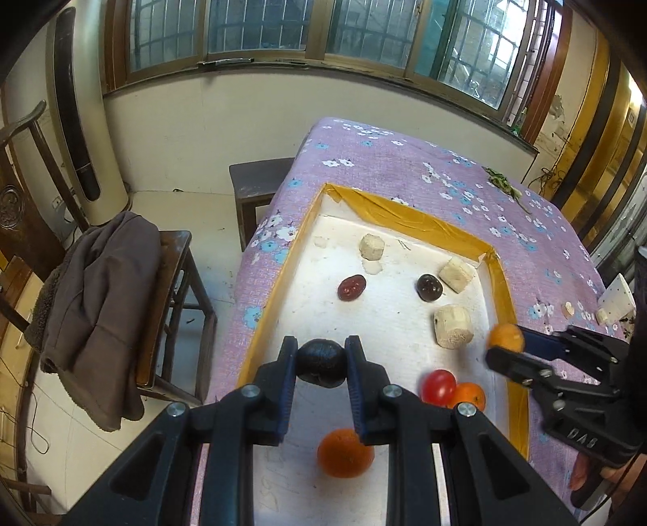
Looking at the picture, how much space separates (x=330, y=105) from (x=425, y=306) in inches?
46.04

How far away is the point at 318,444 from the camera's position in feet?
0.461

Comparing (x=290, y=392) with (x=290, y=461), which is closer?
(x=290, y=392)

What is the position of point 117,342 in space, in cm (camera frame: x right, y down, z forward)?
(-38.3, 12.1, 34.5)

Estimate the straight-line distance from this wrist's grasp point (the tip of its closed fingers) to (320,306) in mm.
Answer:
78

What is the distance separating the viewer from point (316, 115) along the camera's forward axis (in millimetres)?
1050

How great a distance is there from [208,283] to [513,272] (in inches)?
45.08

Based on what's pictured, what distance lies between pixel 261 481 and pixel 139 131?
5.887ft

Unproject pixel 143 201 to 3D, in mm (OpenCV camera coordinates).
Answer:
(-1258, -553, 1392)

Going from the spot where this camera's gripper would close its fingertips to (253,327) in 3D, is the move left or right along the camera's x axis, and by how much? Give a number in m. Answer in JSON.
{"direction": "left", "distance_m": 0.052}

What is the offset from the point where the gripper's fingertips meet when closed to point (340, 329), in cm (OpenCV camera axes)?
(1.7, 0.6, 6.8)

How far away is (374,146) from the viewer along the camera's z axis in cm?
44.2

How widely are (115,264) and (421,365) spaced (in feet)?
1.963

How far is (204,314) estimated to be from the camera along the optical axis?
0.888 m

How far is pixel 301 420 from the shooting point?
0.149 metres

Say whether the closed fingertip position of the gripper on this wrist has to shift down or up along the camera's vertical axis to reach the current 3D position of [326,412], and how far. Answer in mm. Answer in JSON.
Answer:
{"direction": "down", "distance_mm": 59}

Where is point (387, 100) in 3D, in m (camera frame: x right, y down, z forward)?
(0.332, -0.860, 0.946)

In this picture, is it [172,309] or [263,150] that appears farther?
[263,150]

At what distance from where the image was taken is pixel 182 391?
1.775ft

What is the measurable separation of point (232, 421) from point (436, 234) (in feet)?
0.916

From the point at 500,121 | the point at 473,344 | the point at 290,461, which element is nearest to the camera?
the point at 290,461

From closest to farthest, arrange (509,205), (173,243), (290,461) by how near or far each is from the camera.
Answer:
(290,461)
(509,205)
(173,243)

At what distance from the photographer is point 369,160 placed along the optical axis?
410mm

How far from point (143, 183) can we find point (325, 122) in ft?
5.298

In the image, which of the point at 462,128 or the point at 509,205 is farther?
the point at 462,128

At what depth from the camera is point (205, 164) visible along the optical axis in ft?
4.263

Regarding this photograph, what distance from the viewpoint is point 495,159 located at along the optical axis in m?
1.051
